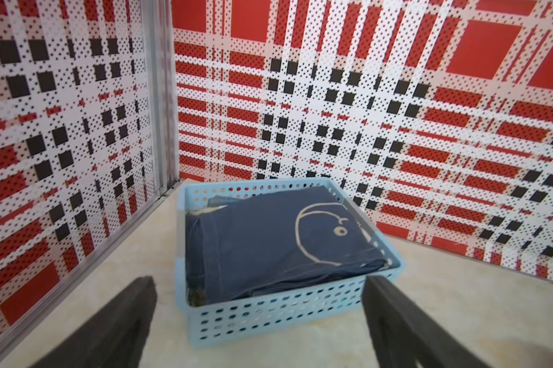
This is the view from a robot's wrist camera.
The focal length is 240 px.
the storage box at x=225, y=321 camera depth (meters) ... 0.25
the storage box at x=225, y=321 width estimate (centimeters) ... 29
